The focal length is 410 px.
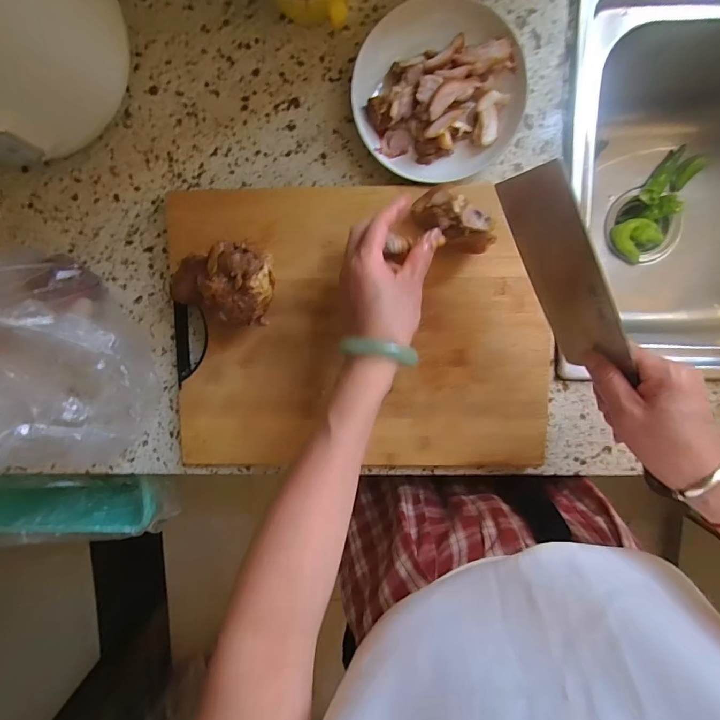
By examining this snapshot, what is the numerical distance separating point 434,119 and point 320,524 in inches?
14.90

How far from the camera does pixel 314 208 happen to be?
1.413ft

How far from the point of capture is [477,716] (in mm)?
198

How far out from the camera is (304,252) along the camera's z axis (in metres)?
0.421

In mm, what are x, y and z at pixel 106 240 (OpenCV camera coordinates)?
(-279, -131, 452)

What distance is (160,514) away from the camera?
0.550m

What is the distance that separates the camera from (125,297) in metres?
0.462

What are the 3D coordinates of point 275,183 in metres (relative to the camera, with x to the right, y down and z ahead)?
(-0.090, -0.188, 0.439)

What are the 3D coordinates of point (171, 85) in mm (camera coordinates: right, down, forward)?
(-196, -286, 429)

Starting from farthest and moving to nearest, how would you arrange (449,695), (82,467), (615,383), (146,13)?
(82,467), (146,13), (615,383), (449,695)

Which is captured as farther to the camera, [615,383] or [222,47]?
[222,47]

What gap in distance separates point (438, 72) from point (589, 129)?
16.5cm

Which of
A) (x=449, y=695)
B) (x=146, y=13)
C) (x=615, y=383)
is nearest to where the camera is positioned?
(x=449, y=695)

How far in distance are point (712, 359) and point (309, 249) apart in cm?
46.7

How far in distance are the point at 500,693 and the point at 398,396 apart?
0.266m

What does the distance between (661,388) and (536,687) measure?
0.693ft

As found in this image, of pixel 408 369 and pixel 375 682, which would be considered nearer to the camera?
pixel 375 682

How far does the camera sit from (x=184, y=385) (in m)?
0.446

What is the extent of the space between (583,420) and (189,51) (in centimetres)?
57.6

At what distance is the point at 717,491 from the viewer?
281 millimetres

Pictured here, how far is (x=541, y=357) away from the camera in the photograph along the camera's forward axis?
430 mm

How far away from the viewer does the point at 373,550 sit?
0.481 m

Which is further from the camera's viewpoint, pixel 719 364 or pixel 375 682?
pixel 719 364
